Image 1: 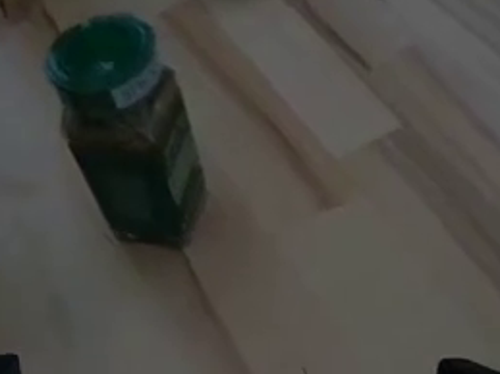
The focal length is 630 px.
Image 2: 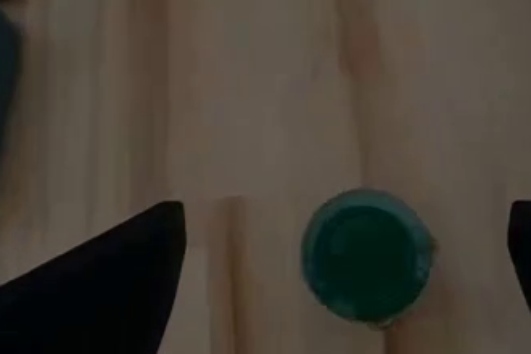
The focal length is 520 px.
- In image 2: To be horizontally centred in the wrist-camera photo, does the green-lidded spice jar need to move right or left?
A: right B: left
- B
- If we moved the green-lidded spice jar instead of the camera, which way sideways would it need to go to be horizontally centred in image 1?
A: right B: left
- A
